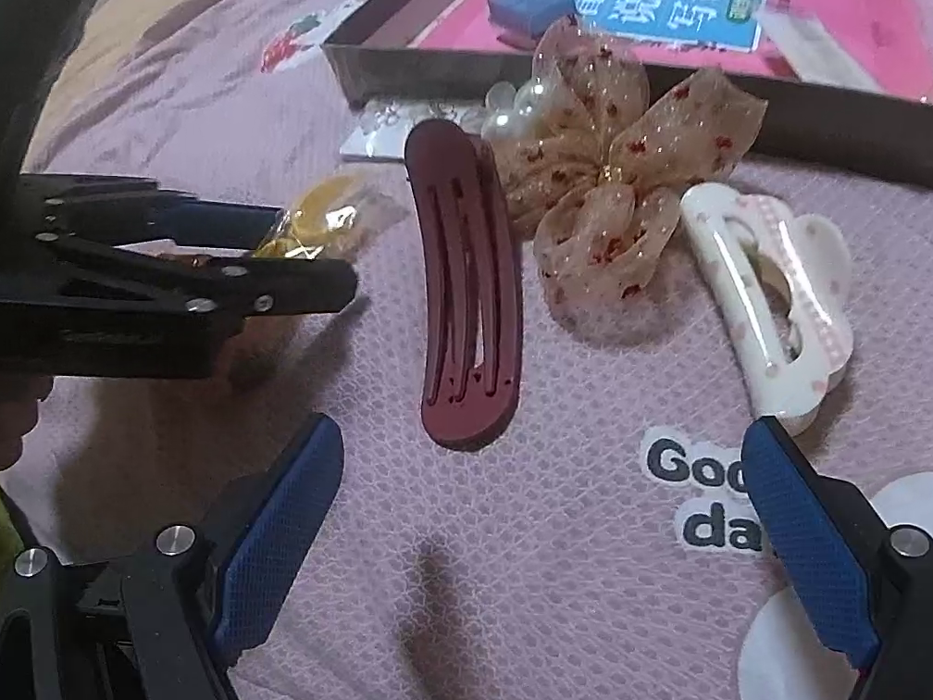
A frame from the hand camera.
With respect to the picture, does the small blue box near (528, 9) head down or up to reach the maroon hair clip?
down
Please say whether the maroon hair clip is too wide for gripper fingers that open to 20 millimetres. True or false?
true
